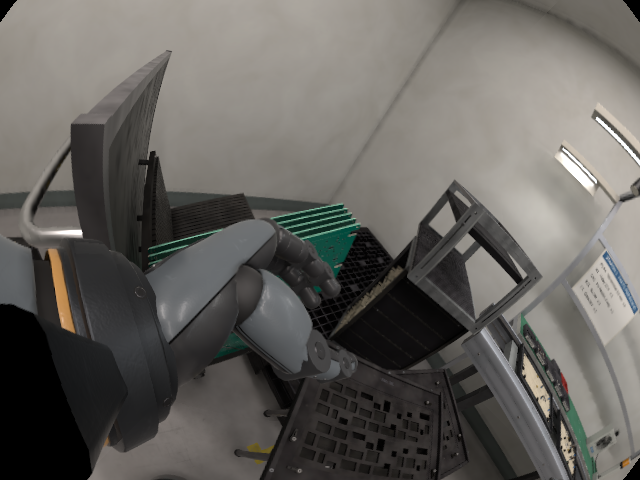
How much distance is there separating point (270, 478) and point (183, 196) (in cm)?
157.8

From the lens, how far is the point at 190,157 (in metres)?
1.208

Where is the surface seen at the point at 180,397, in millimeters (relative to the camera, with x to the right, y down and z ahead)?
(-551, 623, 657)

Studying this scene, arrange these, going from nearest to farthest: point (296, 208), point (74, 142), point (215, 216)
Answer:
point (74, 142), point (215, 216), point (296, 208)

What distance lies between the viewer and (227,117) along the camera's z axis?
1.152 m

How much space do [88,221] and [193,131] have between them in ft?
4.320

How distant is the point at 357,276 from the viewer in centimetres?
139.1

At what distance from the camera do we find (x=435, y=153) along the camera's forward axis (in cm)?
141.1

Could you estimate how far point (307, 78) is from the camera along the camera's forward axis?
3.914ft

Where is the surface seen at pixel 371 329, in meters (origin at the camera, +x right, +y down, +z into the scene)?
(0.188, 0.327, 0.794)

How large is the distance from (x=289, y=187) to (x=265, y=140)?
1.629ft

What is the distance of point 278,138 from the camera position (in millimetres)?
1441

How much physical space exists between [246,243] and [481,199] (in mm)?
1533

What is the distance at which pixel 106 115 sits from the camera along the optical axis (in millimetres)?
72

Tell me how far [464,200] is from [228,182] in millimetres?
1582

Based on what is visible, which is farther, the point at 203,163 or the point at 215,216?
the point at 203,163

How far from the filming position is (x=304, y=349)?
94mm

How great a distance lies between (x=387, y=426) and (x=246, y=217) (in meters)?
0.512

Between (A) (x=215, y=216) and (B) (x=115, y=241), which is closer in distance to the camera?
(B) (x=115, y=241)

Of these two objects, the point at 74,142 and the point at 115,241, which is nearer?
the point at 74,142

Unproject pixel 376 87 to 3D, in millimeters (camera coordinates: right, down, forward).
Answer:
(423, -1141, 1451)

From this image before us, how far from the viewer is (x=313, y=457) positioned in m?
0.222

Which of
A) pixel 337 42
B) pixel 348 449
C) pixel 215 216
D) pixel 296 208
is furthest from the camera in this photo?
pixel 296 208
